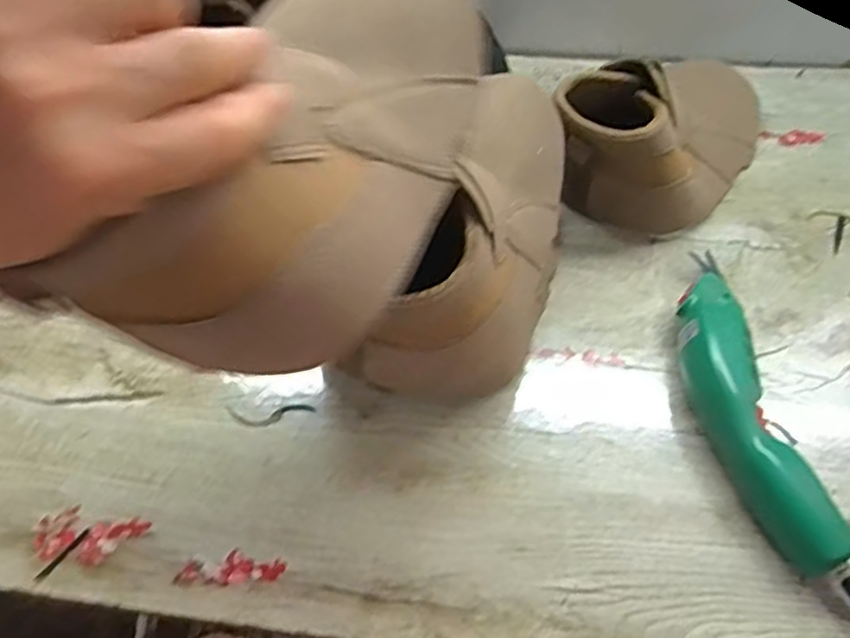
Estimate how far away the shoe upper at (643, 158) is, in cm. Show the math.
Opposite edges: (563, 131), (761, 131)
Physical span ~ 17.0 cm
Apparent span = 761 - 563 = 198 px
Focal length ~ 690 px
Depth = focal length * physical span / apparent span = 690 * 17.0 / 198 = 59.2 cm
